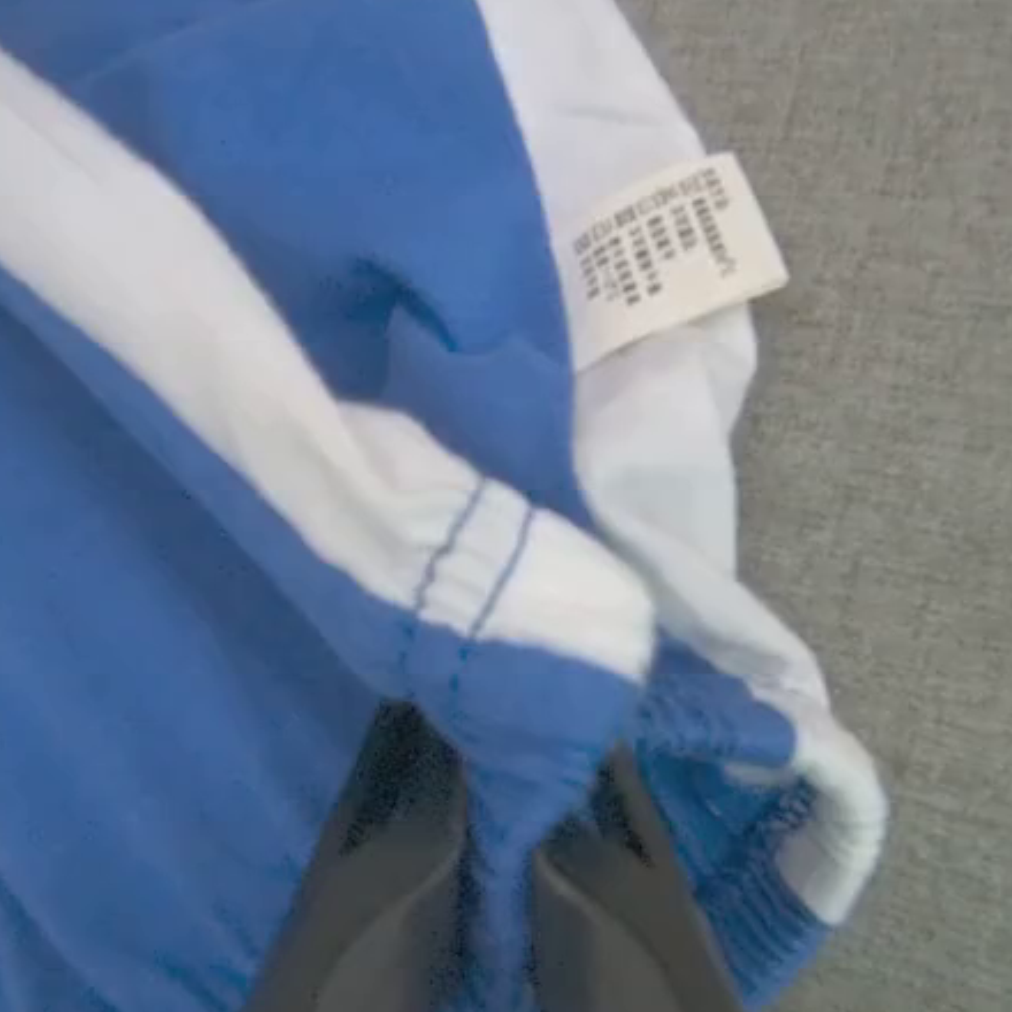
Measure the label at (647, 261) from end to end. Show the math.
Actual size ≈ 2.7 cm
Edge pixels: (566, 298), (759, 211)
Apparent size = √((759 - 566)² + (298 - 211)²) = 212 px
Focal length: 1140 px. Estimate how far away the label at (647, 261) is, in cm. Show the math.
Depth = focal length · actual size / apparent size = 1140 · 2.7 / 212 = 14.5 cm
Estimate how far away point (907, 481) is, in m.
0.136
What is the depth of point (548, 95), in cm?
15.6
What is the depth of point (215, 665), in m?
0.111
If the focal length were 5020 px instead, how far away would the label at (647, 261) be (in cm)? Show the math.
Depth = focal length · actual size / apparent size = 5020 · 2.7 / 212 = 63.9 cm
